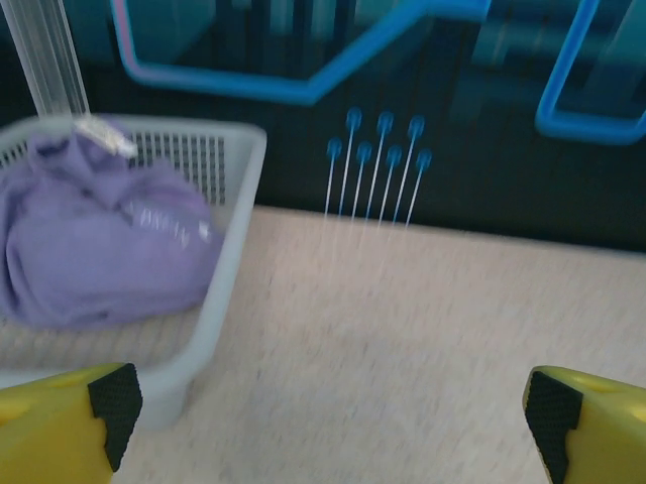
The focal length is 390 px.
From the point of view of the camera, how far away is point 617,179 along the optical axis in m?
0.477

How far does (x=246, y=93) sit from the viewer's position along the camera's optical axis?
1.476ft

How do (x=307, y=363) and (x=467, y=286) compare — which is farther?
(x=467, y=286)

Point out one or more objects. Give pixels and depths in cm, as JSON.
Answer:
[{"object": "basket wall", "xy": [237, 212], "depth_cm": 30.5}, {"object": "t-shirt", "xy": [96, 242], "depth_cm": 28.5}]

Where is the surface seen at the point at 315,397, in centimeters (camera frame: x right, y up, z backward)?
(-0.6, -12.0, -30.0)

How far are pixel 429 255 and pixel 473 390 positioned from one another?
7.04 inches

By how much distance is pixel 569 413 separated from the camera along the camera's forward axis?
7.7 cm

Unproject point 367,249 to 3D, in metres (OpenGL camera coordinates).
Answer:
(0.053, -0.010, -0.462)

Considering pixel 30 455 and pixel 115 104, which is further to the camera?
pixel 115 104

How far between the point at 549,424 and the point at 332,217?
435mm

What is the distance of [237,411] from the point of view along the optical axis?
0.933 feet

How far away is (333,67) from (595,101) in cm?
29.1

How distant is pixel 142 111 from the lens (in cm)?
47.0

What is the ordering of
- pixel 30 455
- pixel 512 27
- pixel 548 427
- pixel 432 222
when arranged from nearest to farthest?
pixel 30 455, pixel 548 427, pixel 512 27, pixel 432 222

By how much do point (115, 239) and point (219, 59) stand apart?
25.0 cm

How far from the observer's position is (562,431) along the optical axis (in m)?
0.079

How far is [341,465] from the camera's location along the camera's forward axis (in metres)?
0.262

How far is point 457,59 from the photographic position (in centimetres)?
41.5
